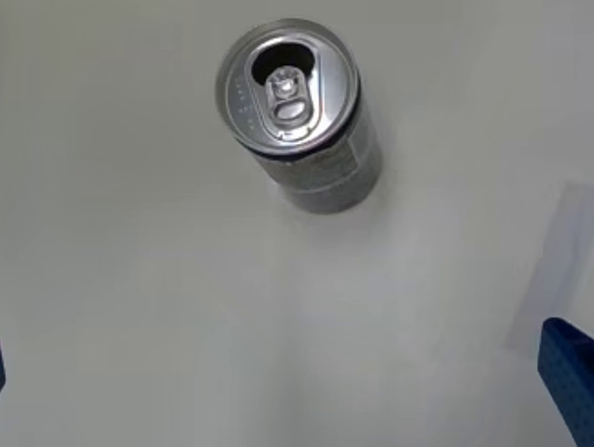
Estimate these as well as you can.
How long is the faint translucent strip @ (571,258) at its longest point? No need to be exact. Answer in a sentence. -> The true length of the faint translucent strip @ (571,258), not its pixel size, is 8 cm.
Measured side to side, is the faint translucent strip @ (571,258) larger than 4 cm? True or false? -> false
